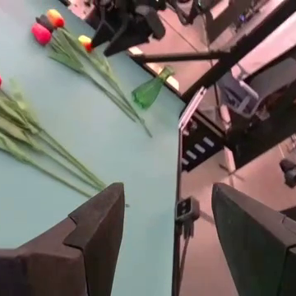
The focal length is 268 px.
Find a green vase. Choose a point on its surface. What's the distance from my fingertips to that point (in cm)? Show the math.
Where the fingertips would meet: pixel (171, 197), depth ≈ 11.0 cm
Green vase: pixel (149, 90), depth ≈ 71.3 cm
Forward = object depth − fingertip depth = 71.3 − 11.0 = 60.3 cm
Right of the fingertips ≈ -0.2 cm
Down from the fingertips ≈ -17.8 cm
Distance = √(forward² + right² + down²) = √(60.3² + (-0.2)² + (-17.8)²) = 62.9 cm
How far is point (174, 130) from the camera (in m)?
0.77
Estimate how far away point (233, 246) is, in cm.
8.5
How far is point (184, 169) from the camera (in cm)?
104.9
